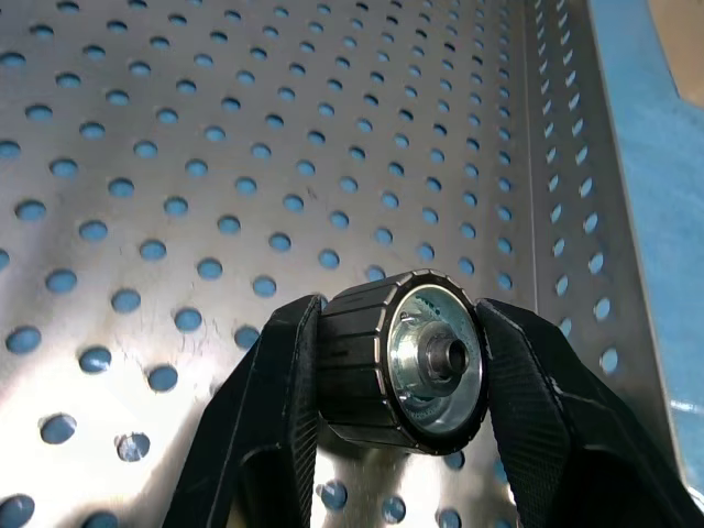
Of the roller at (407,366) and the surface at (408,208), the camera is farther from the surface at (408,208).
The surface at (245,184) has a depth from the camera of 5.5 in.
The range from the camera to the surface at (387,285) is 3.5 in.
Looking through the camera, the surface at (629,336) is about 4.6 in away.
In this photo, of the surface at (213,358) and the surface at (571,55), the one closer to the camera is the surface at (213,358).
